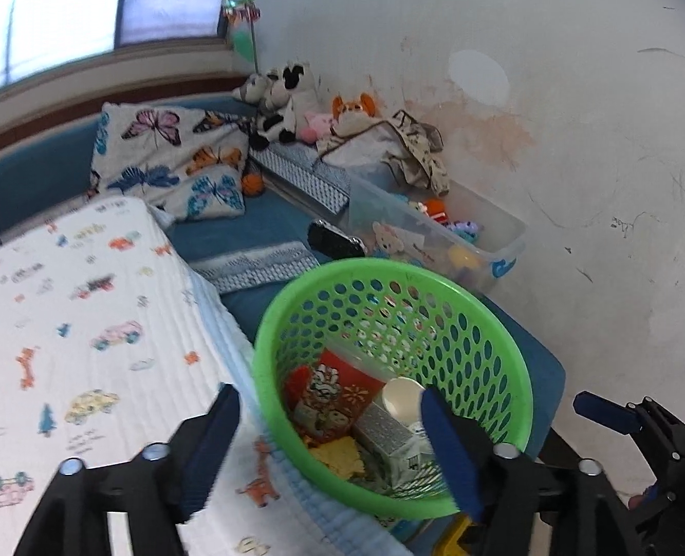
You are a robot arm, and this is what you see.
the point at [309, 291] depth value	30.9 centimeters
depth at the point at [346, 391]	29.1 centimeters
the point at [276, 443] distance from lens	18.9 centimeters
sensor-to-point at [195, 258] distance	80.1 centimeters
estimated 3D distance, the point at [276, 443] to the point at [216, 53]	206.5 centimeters
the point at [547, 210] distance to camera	68.5 centimeters
